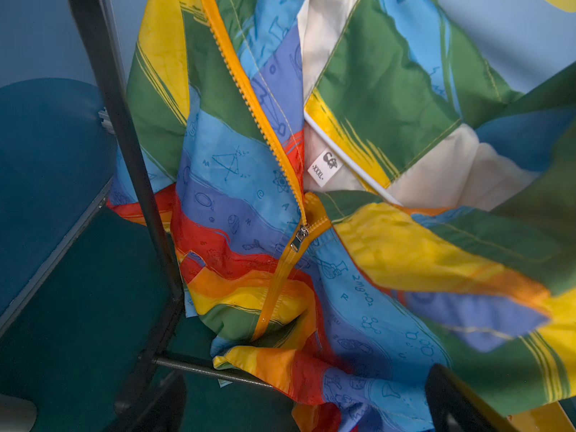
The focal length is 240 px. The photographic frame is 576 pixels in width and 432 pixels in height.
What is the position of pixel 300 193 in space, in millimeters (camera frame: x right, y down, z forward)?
(10, -15, 188)

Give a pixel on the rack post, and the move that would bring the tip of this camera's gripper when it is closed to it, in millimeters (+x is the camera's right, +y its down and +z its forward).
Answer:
(129, 149), offset (-135, -106, 120)

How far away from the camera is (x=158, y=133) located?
0.889 ft

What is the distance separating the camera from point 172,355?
365 millimetres

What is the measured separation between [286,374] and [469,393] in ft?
0.816

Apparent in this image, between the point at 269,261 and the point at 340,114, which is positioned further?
the point at 269,261

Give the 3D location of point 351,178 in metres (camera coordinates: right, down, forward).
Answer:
(0.051, -0.027, 0.191)

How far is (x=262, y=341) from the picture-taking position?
346mm

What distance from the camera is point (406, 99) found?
0.531 ft

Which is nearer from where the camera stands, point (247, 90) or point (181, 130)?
point (247, 90)

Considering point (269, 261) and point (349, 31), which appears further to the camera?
point (269, 261)

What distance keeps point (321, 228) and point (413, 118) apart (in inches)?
3.74

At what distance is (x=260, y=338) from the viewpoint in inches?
13.76

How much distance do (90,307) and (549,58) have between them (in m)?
0.832

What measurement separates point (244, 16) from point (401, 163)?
5.18 inches

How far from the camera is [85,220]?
1.502ft

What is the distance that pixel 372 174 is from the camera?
0.182m

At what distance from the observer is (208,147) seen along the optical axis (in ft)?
0.690
